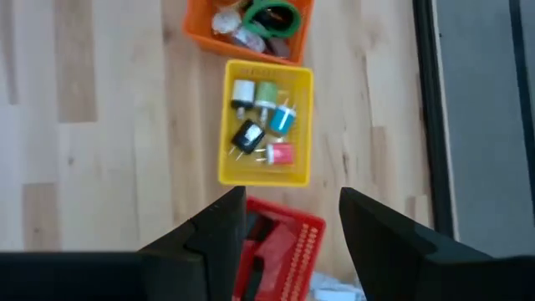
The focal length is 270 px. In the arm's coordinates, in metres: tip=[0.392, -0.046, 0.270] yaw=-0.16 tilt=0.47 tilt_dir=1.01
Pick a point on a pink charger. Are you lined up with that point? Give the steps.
Pink charger: pixel (279, 150)
Where the gripper would land: (236, 179)
Gap right in the image ≈ 0.056 m
Gap up in the image ≈ 0.039 m
Image right, in the arm's axes = (cos(yaw), sin(yaw)) = (cos(-0.16), sin(-0.16)) = (0.987, -0.159)
Image up, in the arm's axes = (-sin(yaw), cos(yaw)) = (0.159, 0.987)
Move = gap right × image right + gap up × image up = 0.056 × (0.987, -0.159) + 0.039 × (0.159, 0.987) = (0.061, 0.030) m
Goal = tip + move = (0.392, -0.046) + (0.061, 0.030) = (0.453, -0.016) m
Distance to move = √(0.061² + 0.030²) = 0.068 m
Lined up (within 0.02 m)? 0.068 ≥ 0.02, so no
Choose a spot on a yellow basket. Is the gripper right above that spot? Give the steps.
Yellow basket: pixel (244, 171)
Where the gripper would land: (236, 179)
Gap right in the image ≈ 0.011 m
Gap up in the image ≈ 0.010 m
Image right, in the arm's axes = (cos(yaw), sin(yaw)) = (cos(-0.16), sin(-0.16)) = (0.987, -0.159)
Image up, in the arm's axes = (-sin(yaw), cos(yaw)) = (0.159, 0.987)
Move = gap right × image right + gap up × image up = 0.011 × (0.987, -0.159) + 0.010 × (0.159, 0.987) = (0.012, 0.008) m
Goal = tip + move = (0.392, -0.046) + (0.012, 0.008) = (0.404, -0.038) m
Distance to move = √(0.012² + 0.008²) = 0.014 m
Lined up (within 0.02 m)? 0.014 < 0.02, so yes
